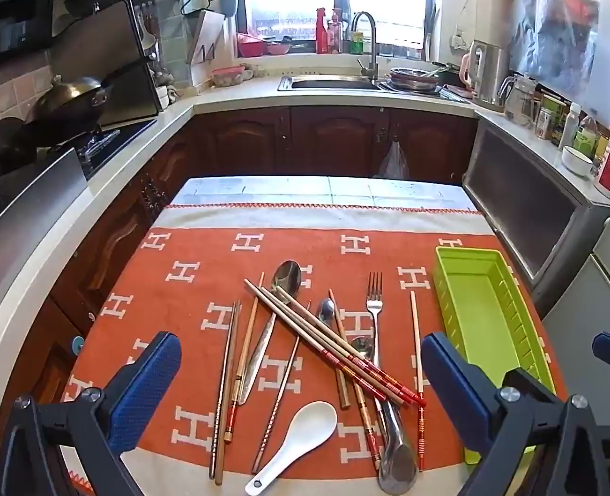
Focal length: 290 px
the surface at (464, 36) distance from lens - 1095 mm
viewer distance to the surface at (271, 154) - 1051 mm
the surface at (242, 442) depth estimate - 241 mm
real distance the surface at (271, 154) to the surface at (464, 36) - 1311 mm
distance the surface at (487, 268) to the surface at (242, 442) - 423 mm
